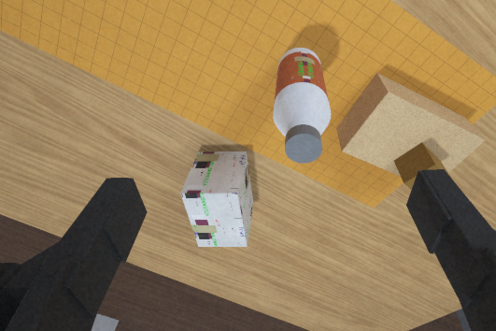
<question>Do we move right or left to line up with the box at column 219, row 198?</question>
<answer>Left, judging by the image.</answer>
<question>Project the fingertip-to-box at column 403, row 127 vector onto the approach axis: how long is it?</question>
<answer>The box at column 403, row 127: 20.2 centimeters.</answer>
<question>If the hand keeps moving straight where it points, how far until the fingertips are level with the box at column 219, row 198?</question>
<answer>About 18.2 centimeters.</answer>
